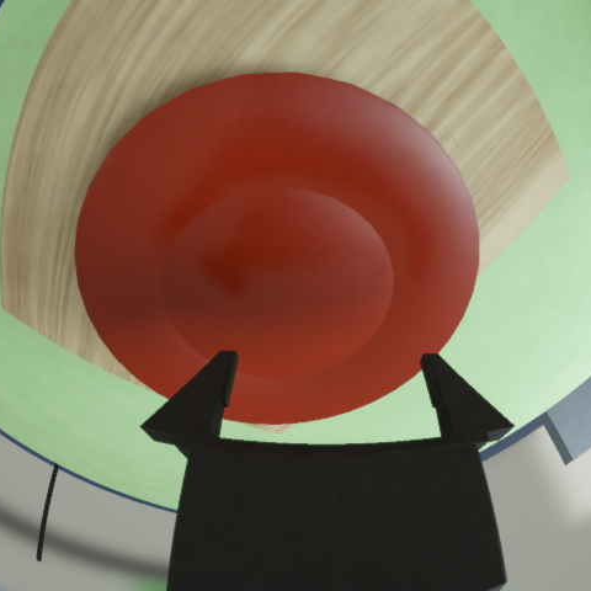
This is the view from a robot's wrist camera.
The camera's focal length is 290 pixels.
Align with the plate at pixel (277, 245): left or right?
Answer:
Left.
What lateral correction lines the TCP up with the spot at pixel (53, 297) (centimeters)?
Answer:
18 cm to the left.
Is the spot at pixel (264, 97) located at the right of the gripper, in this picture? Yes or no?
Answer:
No.
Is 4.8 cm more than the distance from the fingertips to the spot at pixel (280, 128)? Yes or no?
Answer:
No.
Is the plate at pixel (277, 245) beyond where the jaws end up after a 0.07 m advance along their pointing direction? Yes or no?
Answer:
No.
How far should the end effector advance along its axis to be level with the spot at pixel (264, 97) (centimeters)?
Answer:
2 cm.
